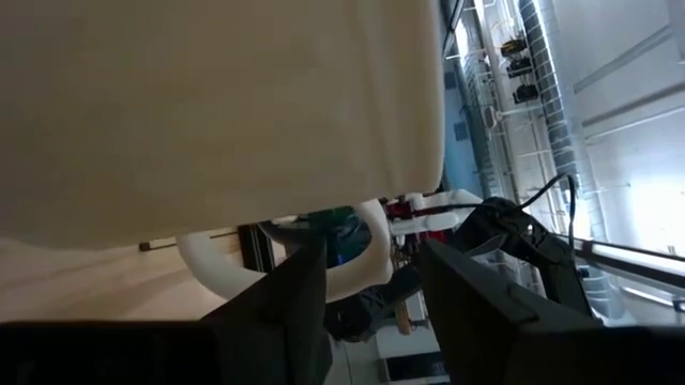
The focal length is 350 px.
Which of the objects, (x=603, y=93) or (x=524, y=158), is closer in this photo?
(x=603, y=93)

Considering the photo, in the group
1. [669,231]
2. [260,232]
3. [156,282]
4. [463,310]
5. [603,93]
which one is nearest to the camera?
[463,310]

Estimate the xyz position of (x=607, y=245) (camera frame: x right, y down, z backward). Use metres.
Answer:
(1.774, 0.334, -2.317)

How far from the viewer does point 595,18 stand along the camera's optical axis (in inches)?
105.59

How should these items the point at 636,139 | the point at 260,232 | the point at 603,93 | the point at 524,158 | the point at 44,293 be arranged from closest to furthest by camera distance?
the point at 44,293, the point at 260,232, the point at 636,139, the point at 603,93, the point at 524,158

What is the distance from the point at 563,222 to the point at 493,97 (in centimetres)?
150.4

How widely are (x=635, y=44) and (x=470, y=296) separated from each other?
10.680 feet

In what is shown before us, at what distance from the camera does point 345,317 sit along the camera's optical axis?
472mm

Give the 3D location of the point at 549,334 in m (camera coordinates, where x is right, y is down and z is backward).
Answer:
(0.030, 0.020, -0.051)

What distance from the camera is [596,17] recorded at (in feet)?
8.758

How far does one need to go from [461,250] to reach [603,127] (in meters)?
3.049

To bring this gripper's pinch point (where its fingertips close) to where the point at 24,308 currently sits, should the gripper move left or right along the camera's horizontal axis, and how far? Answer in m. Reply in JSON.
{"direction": "left", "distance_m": 0.208}

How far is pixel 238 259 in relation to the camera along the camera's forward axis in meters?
0.510

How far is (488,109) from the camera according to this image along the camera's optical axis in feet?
12.211

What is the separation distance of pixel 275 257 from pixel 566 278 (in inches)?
17.65

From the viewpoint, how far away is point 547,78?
2949mm

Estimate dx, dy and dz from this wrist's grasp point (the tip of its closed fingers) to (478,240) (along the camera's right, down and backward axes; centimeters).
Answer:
(18.0, 4.4, -38.2)

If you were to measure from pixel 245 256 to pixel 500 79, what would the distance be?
3632mm

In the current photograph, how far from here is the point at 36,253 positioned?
0.226m

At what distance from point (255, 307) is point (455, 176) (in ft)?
13.710

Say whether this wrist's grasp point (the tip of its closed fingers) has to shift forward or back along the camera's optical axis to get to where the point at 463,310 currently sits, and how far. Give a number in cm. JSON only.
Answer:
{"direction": "back", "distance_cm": 3.4}

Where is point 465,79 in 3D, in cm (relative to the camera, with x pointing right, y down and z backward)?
(139.3, -135.1, -400.3)

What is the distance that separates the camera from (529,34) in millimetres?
3072

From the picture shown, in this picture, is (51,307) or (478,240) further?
(478,240)

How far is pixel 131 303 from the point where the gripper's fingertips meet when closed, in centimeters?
27.6

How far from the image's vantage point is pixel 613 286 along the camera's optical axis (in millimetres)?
2811

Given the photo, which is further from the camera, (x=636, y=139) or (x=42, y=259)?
(x=636, y=139)
